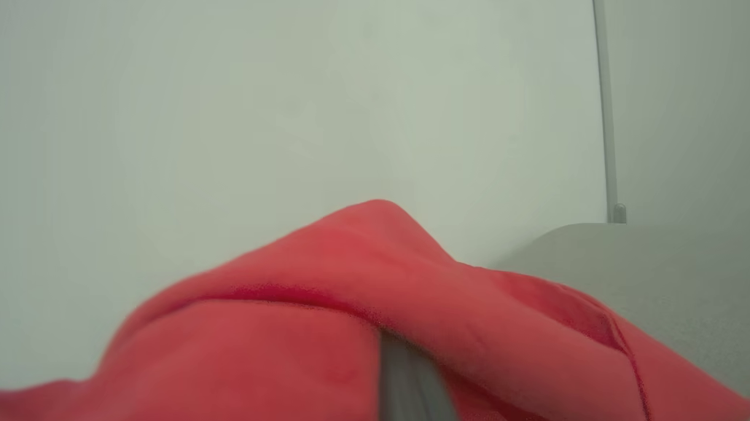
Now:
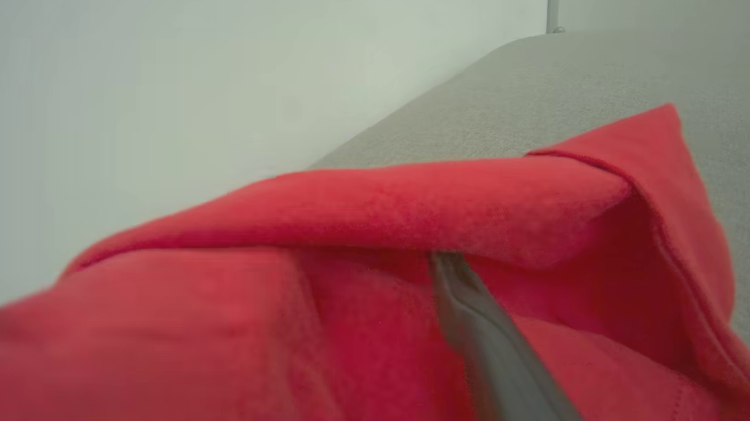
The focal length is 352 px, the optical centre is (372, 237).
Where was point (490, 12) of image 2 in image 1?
[514, 223]
